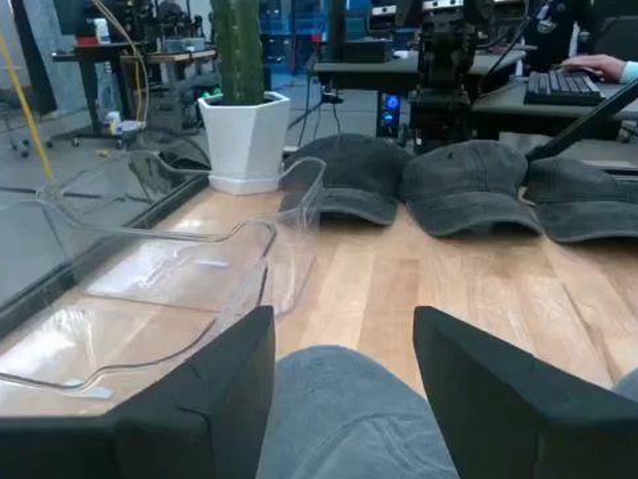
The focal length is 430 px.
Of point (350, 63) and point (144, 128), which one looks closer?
point (350, 63)

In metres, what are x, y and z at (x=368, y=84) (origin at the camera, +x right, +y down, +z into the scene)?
(0.131, -0.412, 1.155)

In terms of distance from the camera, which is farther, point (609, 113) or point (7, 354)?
point (609, 113)

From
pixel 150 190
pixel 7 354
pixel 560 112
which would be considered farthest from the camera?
pixel 560 112

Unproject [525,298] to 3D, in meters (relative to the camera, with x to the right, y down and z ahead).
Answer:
(0.199, 0.057, 0.422)

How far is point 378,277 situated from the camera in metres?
0.462

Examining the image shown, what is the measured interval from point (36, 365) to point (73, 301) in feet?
0.296

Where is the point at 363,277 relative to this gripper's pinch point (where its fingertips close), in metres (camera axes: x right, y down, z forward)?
(0.042, 0.020, 0.353)

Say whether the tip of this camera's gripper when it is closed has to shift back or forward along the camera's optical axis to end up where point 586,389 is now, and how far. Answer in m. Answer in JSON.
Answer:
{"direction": "back", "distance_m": 0.046}

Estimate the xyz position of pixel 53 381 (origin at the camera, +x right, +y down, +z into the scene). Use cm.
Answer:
(-20.7, 11.1, 32.4)

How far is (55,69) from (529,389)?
208.82 inches

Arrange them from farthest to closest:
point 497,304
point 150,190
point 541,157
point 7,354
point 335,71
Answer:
point 335,71
point 541,157
point 150,190
point 497,304
point 7,354

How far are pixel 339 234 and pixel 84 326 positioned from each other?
0.310m

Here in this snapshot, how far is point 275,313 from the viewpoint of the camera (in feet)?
1.304

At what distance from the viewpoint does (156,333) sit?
378 mm

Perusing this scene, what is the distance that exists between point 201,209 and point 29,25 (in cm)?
473.1

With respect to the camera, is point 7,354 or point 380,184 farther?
point 380,184

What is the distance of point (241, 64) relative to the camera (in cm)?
62.6

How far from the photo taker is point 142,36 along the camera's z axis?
3825 millimetres

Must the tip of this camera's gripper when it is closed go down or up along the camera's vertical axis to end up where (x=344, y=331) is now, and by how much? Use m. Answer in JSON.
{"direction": "down", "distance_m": 0.061}

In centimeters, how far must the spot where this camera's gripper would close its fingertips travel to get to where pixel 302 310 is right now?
30.6

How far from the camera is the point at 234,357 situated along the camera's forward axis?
0.250 feet

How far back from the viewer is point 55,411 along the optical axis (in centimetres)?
29.5

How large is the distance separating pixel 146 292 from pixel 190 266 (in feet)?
0.201

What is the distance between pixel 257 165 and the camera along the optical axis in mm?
672

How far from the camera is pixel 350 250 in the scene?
0.516 m
